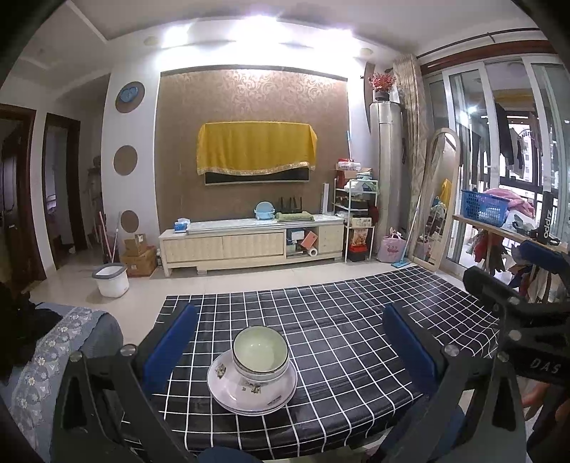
<question>Which of the two, the point at (439, 116) or the point at (265, 305), is further from the camera?</question>
<answer>The point at (439, 116).</answer>
<question>What's the depth to the point at (326, 266), in m?</question>
<answer>2.37m.</answer>
<question>Give the depth of the point at (286, 161) relative to the camera. (in m)</question>
<answer>2.28m.</answer>
<question>Depth-wise, which is further back, the point at (340, 151) or the point at (165, 163)?</question>
<answer>The point at (340, 151).</answer>
<question>Can you estimate how far the point at (258, 126) is from the point at (165, 163), in m?</question>
<answer>1.04m.</answer>
<question>Depth estimate for the point at (258, 126), please. (in m)</question>
<answer>2.05m.</answer>
